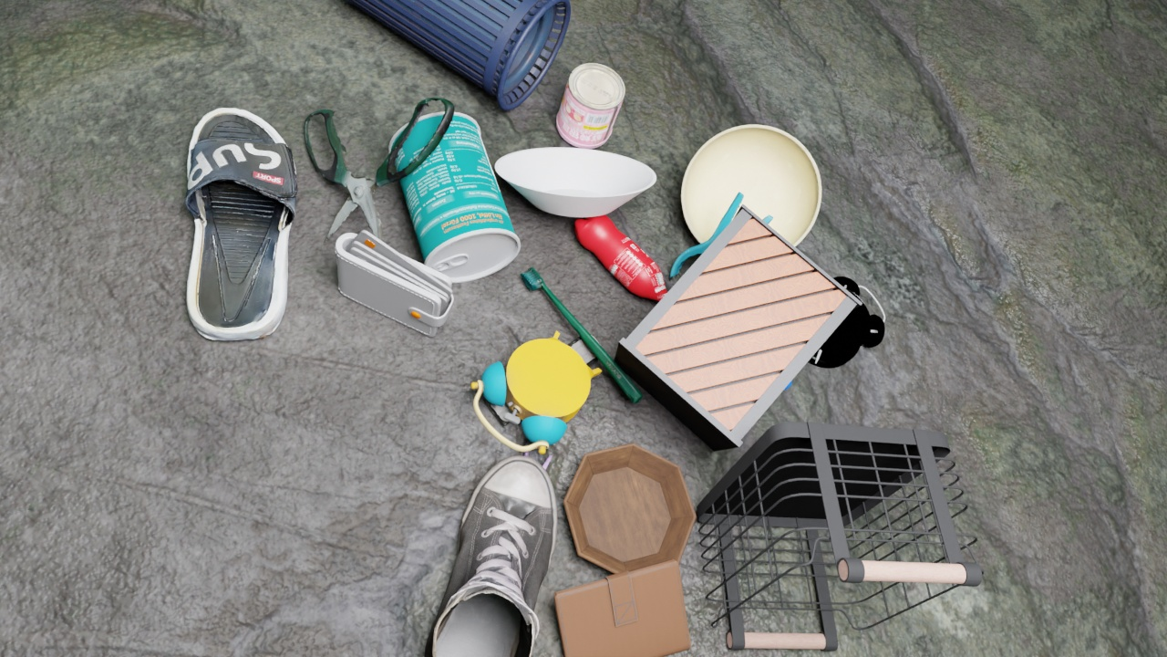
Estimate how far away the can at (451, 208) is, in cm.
86.4
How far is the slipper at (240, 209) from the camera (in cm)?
82.9
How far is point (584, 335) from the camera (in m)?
0.853
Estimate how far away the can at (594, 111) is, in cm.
96.7
